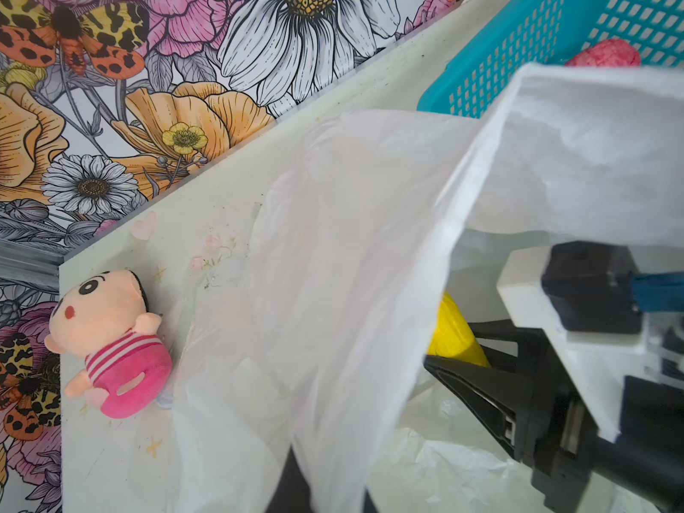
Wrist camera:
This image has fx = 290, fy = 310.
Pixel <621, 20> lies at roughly 13 inches from the camera.
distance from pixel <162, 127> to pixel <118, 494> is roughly 18 inches
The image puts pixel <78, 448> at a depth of 15 inches.
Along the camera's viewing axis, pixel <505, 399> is 7 inches out.
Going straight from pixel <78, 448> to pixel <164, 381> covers 7 inches.
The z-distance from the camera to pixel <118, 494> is 14 inches.
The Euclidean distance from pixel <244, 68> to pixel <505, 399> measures 18 inches.
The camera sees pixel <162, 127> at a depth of 16 inches.
